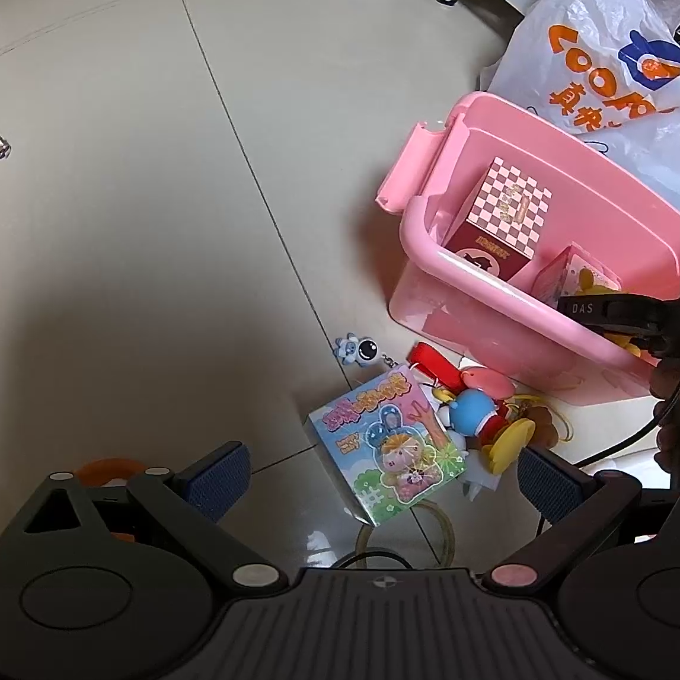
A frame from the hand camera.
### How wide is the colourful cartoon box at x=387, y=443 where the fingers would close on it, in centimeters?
8 centimeters

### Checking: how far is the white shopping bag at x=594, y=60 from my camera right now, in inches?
15 inches

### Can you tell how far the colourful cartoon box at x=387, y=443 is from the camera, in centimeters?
30 centimeters

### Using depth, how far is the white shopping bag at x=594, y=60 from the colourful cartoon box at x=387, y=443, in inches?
18 inches

